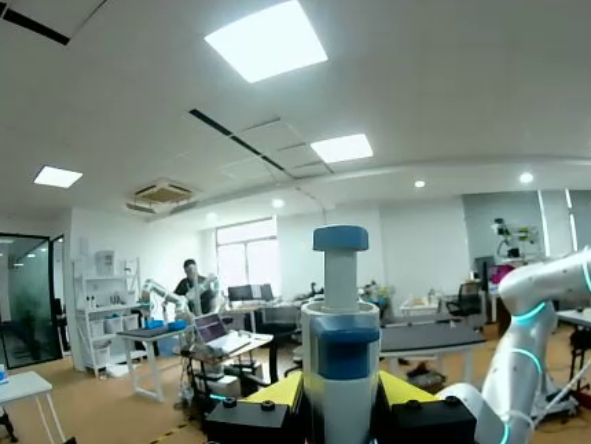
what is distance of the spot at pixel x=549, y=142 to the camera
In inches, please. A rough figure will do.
98 in
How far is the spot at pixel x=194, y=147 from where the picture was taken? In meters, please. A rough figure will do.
2.91 m
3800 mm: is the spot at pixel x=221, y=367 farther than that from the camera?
no
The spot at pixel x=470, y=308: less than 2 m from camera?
no
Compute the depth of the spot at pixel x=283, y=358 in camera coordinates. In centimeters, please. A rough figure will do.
371 cm
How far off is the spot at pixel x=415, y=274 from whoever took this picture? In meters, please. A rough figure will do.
4.77 m
